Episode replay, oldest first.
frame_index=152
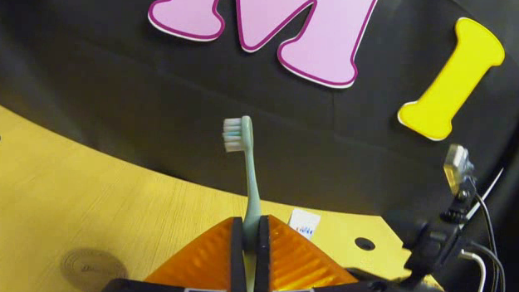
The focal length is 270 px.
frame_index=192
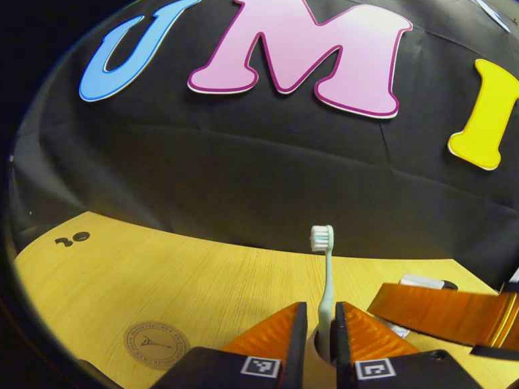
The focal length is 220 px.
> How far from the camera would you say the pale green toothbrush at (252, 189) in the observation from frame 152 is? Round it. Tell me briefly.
The depth is 6 inches.
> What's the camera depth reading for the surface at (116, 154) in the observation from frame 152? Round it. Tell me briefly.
Depth: 20 inches.
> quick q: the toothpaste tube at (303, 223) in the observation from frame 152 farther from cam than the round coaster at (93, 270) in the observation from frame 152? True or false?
true
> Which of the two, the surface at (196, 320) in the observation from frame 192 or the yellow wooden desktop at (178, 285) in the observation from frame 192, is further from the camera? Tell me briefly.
The yellow wooden desktop at (178, 285) in the observation from frame 192 lies farther out.
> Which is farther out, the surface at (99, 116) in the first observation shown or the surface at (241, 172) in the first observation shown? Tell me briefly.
The surface at (241, 172) in the first observation shown is more distant.
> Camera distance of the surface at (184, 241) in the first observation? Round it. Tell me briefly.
Depth: 16 inches.
